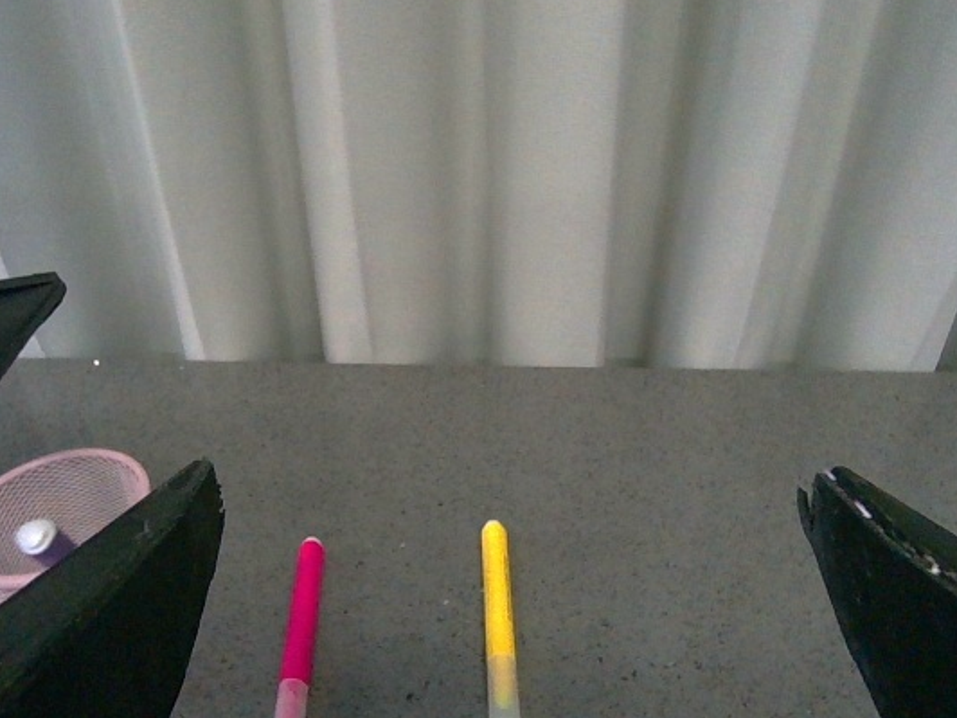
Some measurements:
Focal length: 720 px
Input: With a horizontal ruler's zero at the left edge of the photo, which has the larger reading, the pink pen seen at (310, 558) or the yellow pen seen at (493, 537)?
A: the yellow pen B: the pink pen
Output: A
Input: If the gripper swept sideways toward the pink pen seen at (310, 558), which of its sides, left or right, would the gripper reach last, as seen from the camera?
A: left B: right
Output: A
